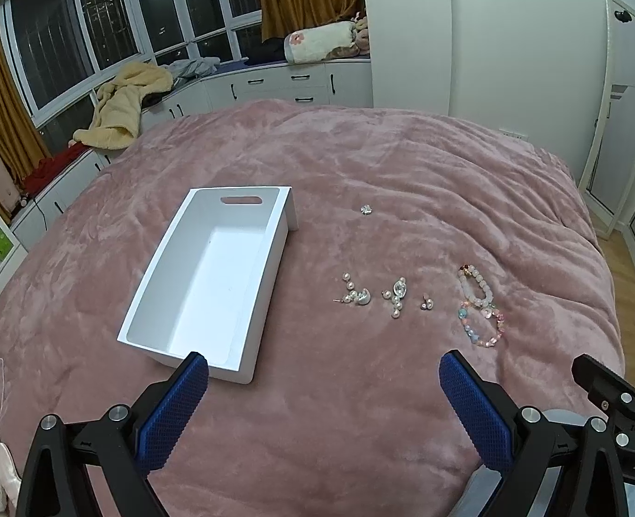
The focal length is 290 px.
Range to the spot at pixel (201, 102) in mm?
1903 millimetres
Compute the depth of the spot at pixel (470, 345) in camera coordinates. In mm, please.
320 millimetres
Say whether the spot at pixel (171, 341) sits closer to the lens than the spot at pixel (342, 113) does.
Yes
